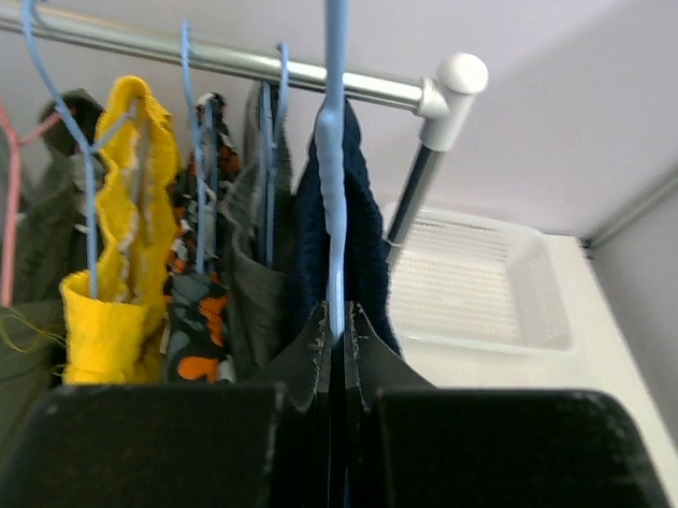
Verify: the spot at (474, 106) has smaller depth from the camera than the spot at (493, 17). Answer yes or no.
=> no
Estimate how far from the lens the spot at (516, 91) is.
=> approx. 633 mm
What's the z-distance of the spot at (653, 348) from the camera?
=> approx. 865 mm
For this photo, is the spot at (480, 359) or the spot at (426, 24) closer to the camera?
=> the spot at (426, 24)
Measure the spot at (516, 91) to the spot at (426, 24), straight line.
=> approx. 197 mm
